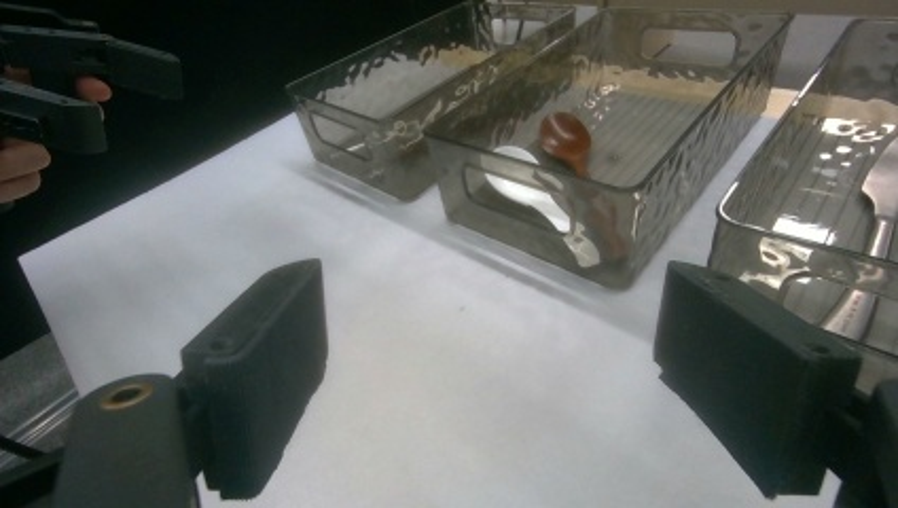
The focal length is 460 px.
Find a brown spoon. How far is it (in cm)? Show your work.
Pixel: (566, 140)
Endpoints: (541, 144), (589, 144)
Size in the image = 589 - 541 = 48 px
True size: about 3.9 cm
Depth = focal length * true size / size in the image = 460 * 3.9 / 48 = 37.4 cm
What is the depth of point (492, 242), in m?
0.334
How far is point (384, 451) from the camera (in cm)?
23.2
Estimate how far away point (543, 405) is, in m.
0.234
